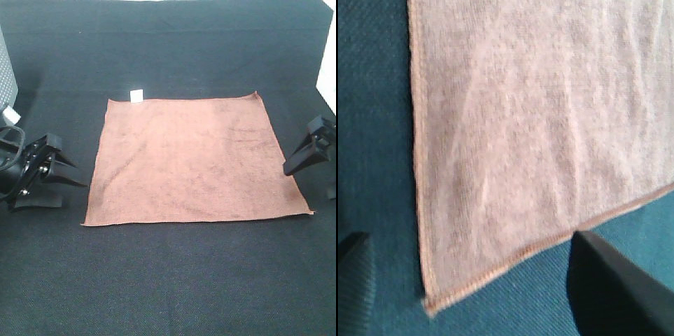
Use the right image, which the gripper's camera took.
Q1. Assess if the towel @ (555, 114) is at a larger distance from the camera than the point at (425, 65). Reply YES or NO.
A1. YES

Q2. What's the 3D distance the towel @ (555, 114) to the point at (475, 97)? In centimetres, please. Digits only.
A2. 6.4

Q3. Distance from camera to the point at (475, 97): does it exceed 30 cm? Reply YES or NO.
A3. NO

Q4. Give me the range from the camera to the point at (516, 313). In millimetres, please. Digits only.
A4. 215

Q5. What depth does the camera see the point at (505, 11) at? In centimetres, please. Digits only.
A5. 18.1

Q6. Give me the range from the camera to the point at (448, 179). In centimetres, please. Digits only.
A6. 16.7

